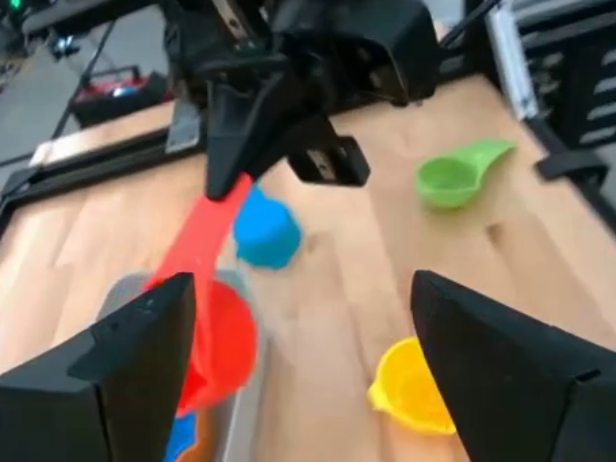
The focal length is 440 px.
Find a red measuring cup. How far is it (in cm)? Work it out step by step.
Pixel: (224, 339)
Endpoints: (197, 202), (204, 408)
Size in pixels = √((204 - 197)² + (408 - 202)²) = 206 px
Physical size ≈ 10.6 cm
Distance = focal length · physical size / size in pixels = 440 · 10.6 / 206 = 22.6 cm
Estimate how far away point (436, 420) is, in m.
0.301
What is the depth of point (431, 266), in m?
0.403
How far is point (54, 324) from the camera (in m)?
0.501
